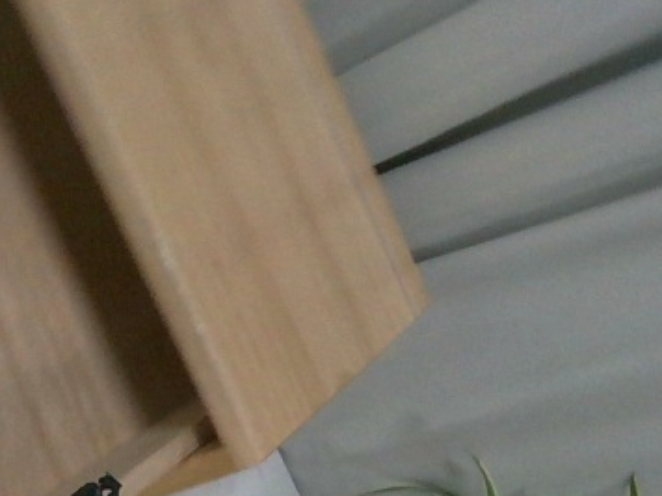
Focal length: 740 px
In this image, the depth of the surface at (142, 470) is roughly 9.5 inches.
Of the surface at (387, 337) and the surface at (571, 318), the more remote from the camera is the surface at (571, 318).
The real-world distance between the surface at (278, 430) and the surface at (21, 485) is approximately 3.8 inches.
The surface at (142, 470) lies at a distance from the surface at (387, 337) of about 7.3 inches.
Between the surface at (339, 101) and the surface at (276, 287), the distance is 8.6 inches.
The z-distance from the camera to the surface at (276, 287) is 12.1 inches.
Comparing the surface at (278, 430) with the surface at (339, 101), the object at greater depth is the surface at (339, 101).
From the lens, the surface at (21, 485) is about 10.2 inches away.
